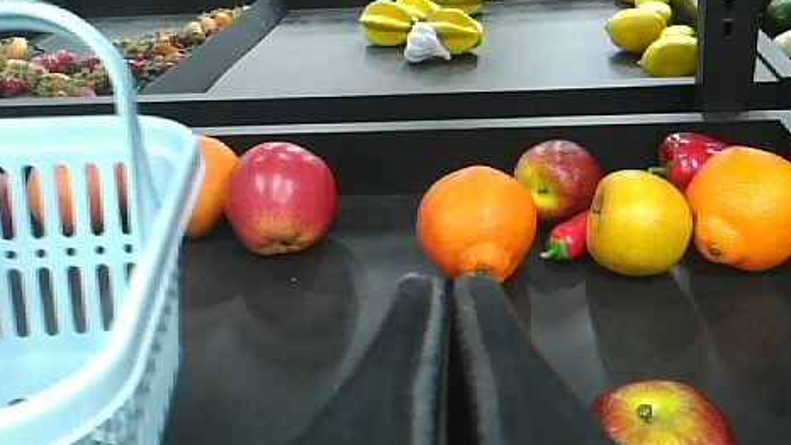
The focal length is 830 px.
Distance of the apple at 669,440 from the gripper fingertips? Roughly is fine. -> Roughly 0.32m
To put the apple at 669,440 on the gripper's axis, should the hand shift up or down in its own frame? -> Down
